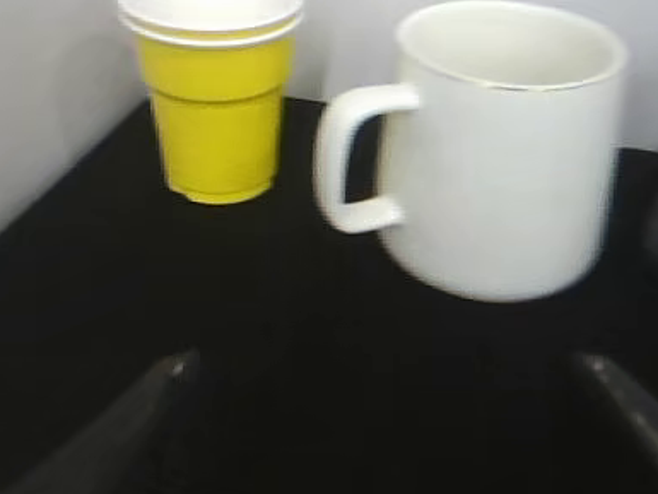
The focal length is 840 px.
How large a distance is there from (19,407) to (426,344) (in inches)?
5.00

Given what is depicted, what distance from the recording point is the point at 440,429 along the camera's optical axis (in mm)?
253

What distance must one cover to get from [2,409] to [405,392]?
0.12 metres

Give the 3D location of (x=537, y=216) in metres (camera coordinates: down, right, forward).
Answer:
(-0.010, 0.070, 0.280)

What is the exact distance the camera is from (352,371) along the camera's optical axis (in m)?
0.27

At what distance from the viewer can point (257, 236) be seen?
330 millimetres

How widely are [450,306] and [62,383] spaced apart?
0.13 metres

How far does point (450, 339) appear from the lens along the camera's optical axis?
28.1 cm

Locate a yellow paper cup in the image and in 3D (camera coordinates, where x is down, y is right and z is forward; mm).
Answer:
[212,81], at (-62, -44, 314)

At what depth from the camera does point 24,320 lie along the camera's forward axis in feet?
0.94

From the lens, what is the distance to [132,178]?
0.36 metres

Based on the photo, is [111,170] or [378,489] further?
[111,170]

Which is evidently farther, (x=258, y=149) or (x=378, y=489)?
(x=258, y=149)

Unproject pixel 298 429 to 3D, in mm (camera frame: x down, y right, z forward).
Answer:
(54, -9, 252)

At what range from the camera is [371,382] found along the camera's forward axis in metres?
0.27

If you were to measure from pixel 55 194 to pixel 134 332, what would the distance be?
0.314ft

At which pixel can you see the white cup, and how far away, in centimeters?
(505, 147), 26.6 centimeters

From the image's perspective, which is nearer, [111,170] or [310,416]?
[310,416]

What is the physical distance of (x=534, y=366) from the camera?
27.3cm
